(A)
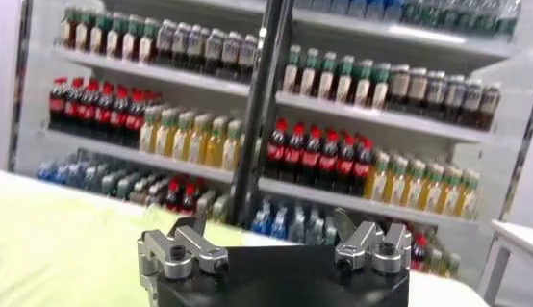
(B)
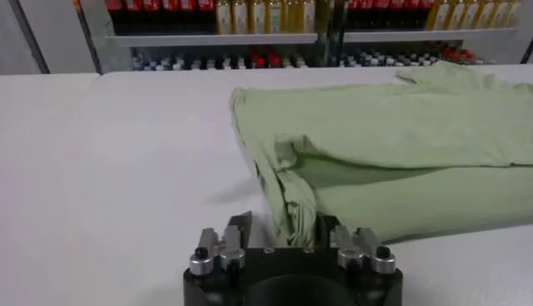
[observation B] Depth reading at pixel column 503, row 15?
Roughly 1.29 m
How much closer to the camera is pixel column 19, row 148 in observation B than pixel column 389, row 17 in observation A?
0.73 m
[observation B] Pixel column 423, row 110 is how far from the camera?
Roughly 0.44 m
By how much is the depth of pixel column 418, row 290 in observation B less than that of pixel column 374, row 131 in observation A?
1.05 m
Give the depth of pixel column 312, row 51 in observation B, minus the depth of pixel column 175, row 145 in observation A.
0.22 m
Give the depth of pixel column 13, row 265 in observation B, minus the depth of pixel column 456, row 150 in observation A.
-1.08 m
